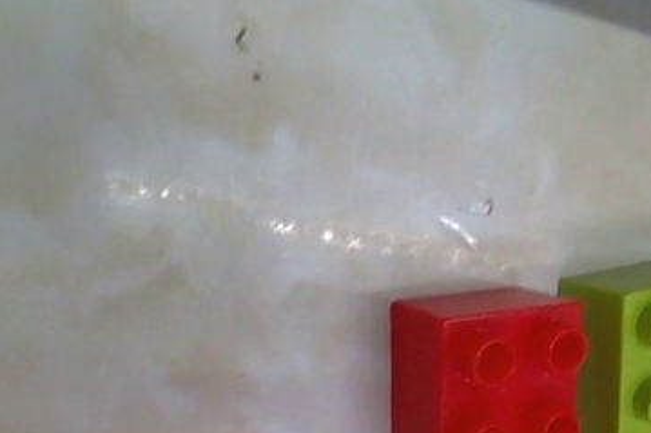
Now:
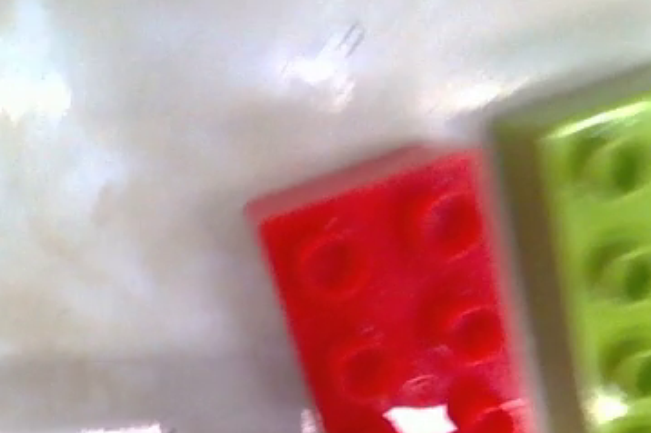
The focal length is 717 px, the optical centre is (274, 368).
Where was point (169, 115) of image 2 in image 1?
[357, 237]
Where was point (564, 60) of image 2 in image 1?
[610, 248]
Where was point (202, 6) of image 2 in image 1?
[398, 165]
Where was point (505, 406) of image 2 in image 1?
out of view
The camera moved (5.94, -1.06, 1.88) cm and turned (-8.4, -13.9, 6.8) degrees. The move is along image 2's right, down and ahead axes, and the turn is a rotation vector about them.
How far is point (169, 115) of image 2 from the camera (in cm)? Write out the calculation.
Same point in image 1: (357, 237)
Lens distortion: small
Without the rotation = (357, 237) rotated by (8.4, 13.9, -6.8) degrees = (525, 92)
Disparity in x = 525 - 169 = 356 px
Pixels from centre = 525 - 274 = 251 px
Depth = (focal length * move right - pixels from centre * move ahead) / disparity = (717 * 5.94 - 251 * 1.88) / 356 = (4258.98 - 471.88) / 356 = 3787.1 / 356 = 10.6 cm
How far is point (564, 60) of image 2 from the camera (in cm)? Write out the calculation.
Same point in image 1: (610, 248)
Lens distortion: small
Without the rotation = (610, 248) rotated by (8.4, 13.9, -6.8) degrees = (849, 46)
Disparity in x = 849 - 564 = 285 px
Pixels from centre = 849 - 274 = 575 px
Depth = (focal length * move right - pixels from centre * move ahead) / disparity = (717 * 5.94 - 575 * 1.88) / 285 = (4258.98 - 1081) / 285 = 3177.98 / 285 = 11.2 cm
